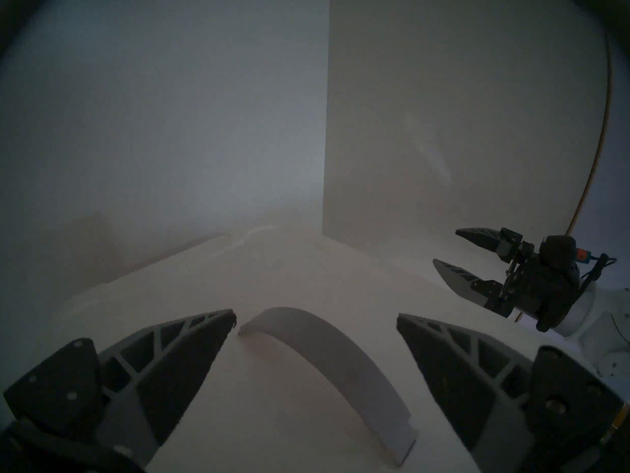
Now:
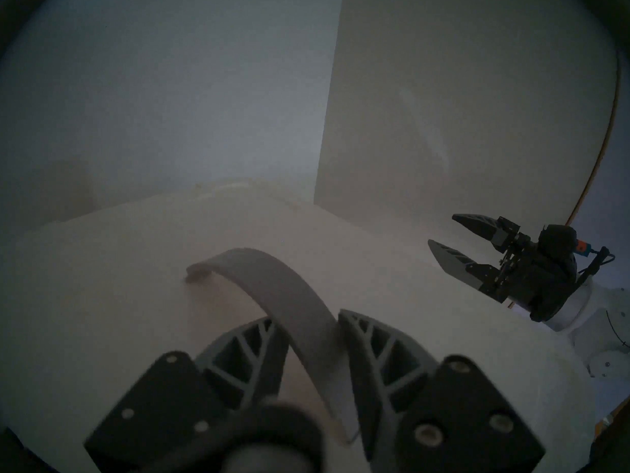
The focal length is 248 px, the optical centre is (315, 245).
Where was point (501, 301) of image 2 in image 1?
[507, 315]
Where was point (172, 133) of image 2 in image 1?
[183, 183]
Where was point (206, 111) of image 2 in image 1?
[213, 159]
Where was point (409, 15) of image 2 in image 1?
[394, 39]
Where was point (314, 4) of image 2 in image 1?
[301, 39]
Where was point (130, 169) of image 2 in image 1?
[149, 221]
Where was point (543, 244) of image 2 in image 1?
[544, 256]
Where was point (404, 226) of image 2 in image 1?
[412, 242]
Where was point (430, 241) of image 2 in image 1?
[435, 261]
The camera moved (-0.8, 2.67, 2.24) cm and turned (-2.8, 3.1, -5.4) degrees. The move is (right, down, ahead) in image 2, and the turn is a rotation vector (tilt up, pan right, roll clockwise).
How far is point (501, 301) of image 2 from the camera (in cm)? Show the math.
Same point in image 1: (507, 315)
Lens distortion: too large to triangulate
Depth ≈ 25.4 cm
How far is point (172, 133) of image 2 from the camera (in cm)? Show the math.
Same point in image 1: (183, 183)
Lens distortion: too large to triangulate
Depth ≈ 33.0 cm
